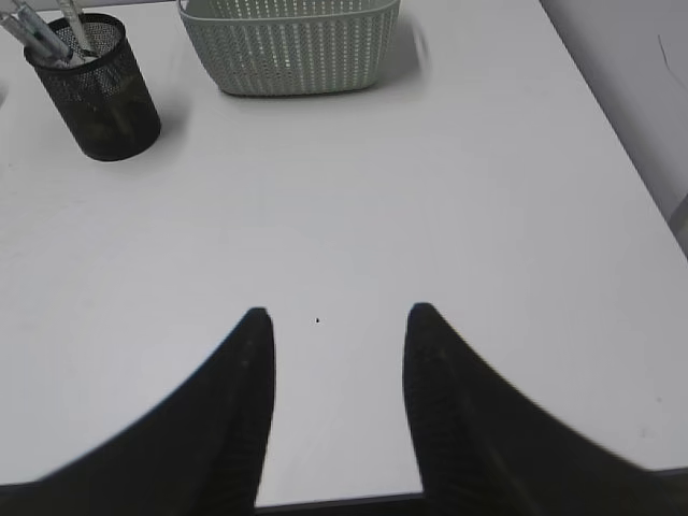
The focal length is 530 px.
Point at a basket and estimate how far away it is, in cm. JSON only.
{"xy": [289, 48], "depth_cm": 47.3}
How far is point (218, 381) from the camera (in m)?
0.085
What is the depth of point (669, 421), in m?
0.316
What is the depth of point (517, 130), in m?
0.473
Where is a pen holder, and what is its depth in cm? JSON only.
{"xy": [97, 92], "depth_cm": 42.9}
